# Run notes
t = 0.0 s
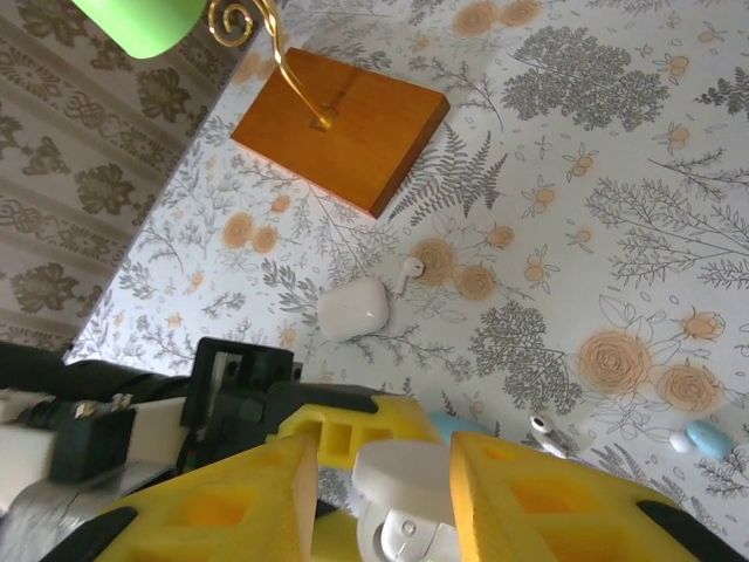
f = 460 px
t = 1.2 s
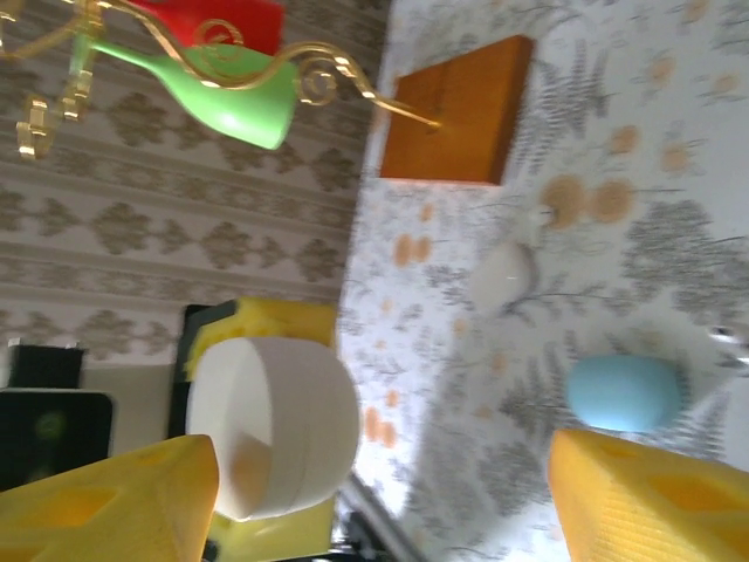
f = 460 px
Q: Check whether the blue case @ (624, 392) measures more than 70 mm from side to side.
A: No.
